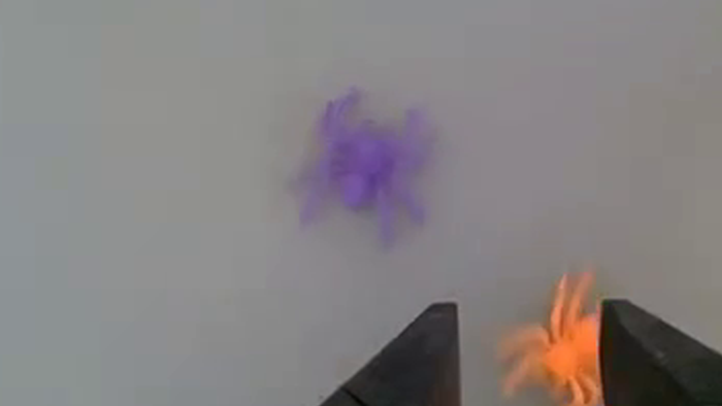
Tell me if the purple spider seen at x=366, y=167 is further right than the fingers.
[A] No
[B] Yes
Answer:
A
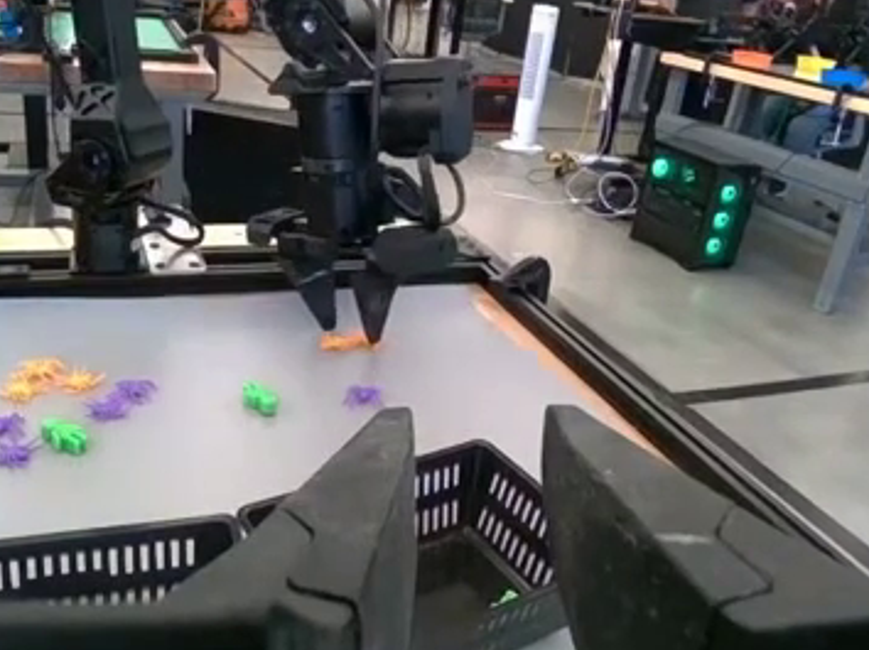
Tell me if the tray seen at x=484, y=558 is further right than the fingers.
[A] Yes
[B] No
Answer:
A
